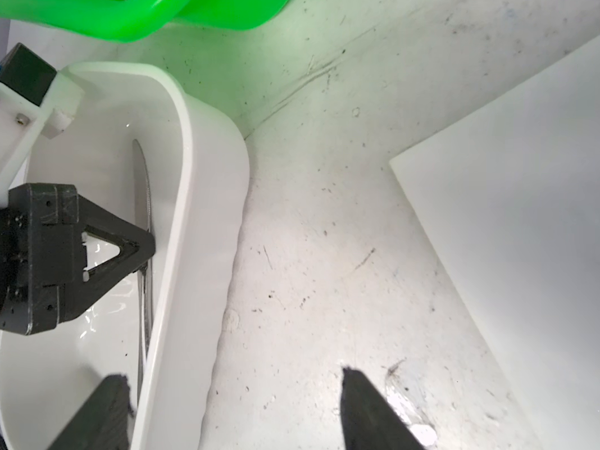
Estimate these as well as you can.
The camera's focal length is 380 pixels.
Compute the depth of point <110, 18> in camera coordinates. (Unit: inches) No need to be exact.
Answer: around 5 inches
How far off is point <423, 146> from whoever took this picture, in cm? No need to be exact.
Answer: around 18 centimetres
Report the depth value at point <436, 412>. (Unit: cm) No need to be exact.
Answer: around 18 centimetres
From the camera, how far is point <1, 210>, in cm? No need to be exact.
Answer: around 17 centimetres
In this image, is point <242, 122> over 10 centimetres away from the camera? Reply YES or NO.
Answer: YES
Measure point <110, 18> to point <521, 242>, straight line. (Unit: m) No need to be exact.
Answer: around 0.18 metres
